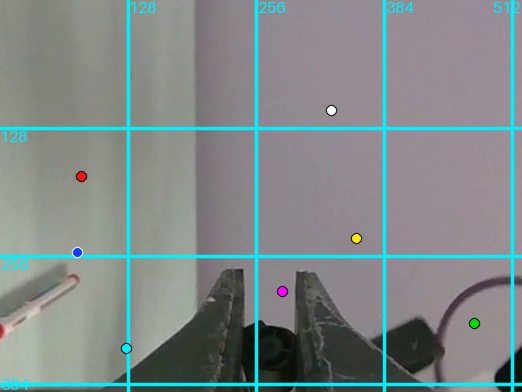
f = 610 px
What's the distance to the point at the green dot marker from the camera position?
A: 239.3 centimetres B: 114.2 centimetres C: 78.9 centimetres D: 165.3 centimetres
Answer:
C
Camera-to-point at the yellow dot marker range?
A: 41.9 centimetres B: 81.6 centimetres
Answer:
B
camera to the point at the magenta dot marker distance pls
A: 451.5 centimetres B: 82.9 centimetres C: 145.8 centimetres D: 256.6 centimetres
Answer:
B
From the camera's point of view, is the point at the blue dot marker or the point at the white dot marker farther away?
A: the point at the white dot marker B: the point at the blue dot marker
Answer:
A
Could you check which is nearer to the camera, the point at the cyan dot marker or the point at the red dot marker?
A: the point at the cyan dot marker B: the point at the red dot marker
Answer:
B
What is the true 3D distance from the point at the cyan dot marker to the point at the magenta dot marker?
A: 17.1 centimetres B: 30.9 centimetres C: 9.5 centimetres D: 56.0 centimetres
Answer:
B
